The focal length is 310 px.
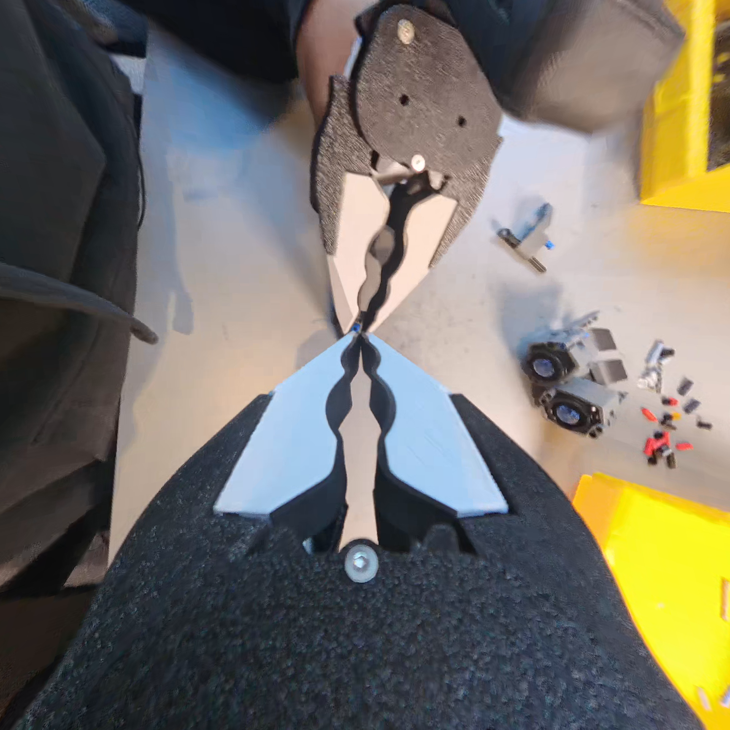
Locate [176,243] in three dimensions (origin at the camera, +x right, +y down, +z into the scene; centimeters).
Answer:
(-13.0, -8.4, 21.2)

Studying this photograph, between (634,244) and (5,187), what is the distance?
0.43m

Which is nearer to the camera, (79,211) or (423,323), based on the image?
(79,211)

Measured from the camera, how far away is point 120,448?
209 millimetres

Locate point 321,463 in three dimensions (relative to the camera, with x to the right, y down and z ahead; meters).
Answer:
(-0.011, 0.024, 0.073)

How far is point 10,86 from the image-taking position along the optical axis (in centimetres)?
11.8

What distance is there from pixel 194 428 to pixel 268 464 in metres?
0.18

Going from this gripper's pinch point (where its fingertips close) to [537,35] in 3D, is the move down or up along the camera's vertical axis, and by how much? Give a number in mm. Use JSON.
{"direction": "up", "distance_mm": 54}

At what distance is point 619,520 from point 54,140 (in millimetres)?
400

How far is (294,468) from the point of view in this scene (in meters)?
0.07

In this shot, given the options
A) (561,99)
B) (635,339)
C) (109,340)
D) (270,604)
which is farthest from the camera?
(635,339)

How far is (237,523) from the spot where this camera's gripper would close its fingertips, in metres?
0.11

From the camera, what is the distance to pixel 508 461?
7.4 centimetres

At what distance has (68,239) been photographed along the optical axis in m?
0.14

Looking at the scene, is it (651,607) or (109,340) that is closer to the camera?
(109,340)

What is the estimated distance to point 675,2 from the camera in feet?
0.78

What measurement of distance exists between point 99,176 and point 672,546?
0.54 metres

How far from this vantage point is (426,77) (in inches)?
4.92

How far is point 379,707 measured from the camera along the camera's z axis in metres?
0.04

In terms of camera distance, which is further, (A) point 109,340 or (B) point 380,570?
(A) point 109,340

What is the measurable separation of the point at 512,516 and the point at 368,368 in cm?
7.7

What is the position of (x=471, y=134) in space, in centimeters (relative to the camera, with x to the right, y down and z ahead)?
(5.0, -10.8, 14.4)

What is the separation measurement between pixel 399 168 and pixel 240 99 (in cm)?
14.1

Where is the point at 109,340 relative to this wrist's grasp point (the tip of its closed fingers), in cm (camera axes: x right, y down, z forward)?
(-15.3, 0.0, 3.0)

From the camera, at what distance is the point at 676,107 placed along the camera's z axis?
0.778 ft

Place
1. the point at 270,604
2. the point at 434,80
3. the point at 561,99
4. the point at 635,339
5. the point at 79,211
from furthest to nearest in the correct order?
the point at 635,339 → the point at 79,211 → the point at 434,80 → the point at 561,99 → the point at 270,604

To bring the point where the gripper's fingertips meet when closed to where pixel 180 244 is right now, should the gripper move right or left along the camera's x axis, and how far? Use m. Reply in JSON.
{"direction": "left", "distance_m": 0.128}
